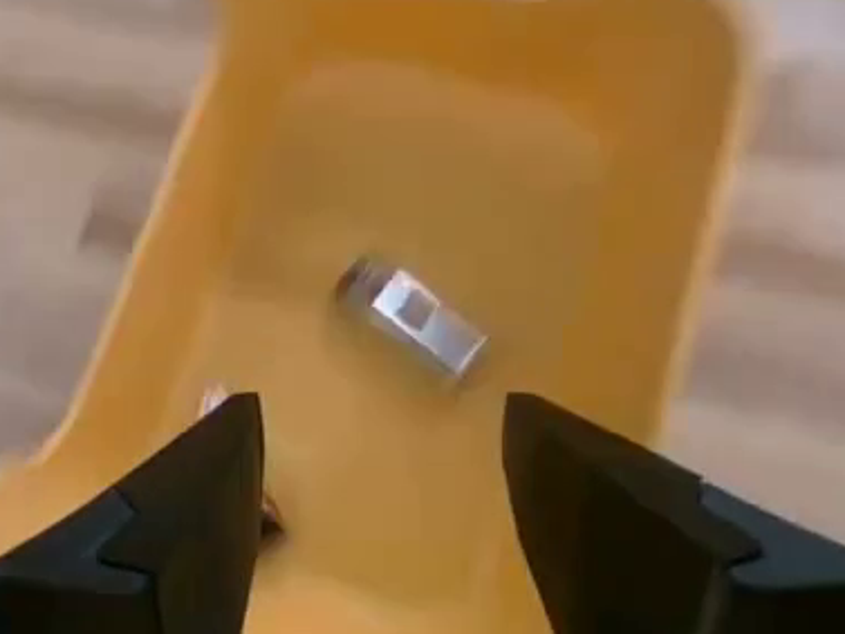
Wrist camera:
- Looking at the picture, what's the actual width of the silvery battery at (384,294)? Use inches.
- 0.8 in
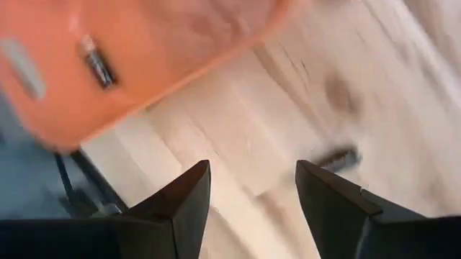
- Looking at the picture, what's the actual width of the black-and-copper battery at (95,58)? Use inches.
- 0.7 in
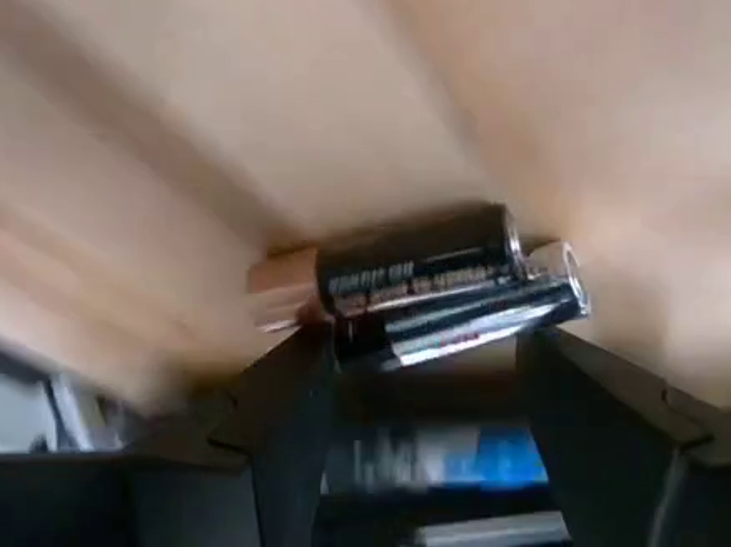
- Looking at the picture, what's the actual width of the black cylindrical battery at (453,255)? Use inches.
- 0.5 in
